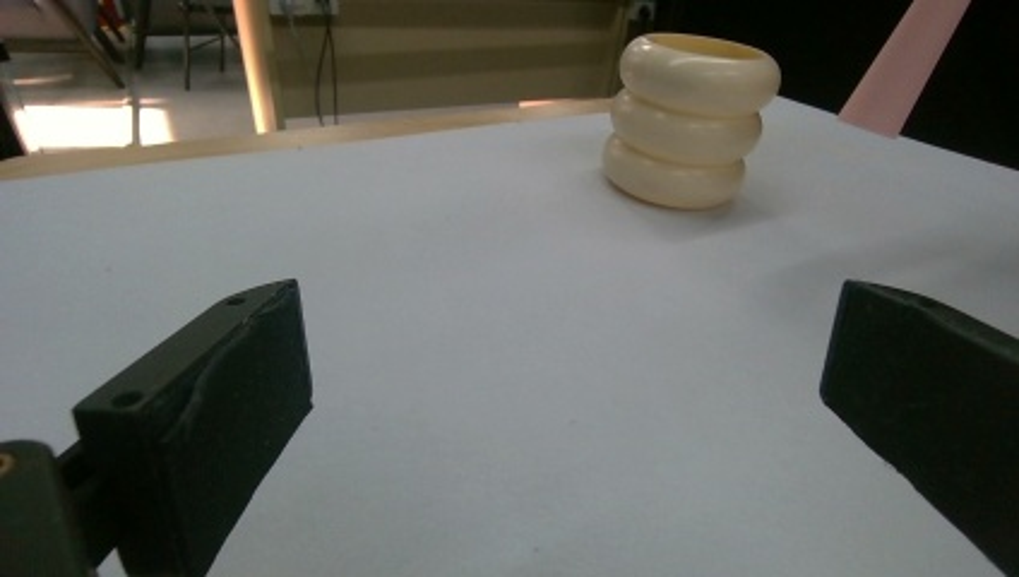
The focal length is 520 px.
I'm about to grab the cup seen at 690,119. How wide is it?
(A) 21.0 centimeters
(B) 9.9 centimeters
(B)
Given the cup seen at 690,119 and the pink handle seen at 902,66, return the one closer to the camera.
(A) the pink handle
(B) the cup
(A)
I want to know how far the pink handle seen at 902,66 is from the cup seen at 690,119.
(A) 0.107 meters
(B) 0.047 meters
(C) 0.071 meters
(A)
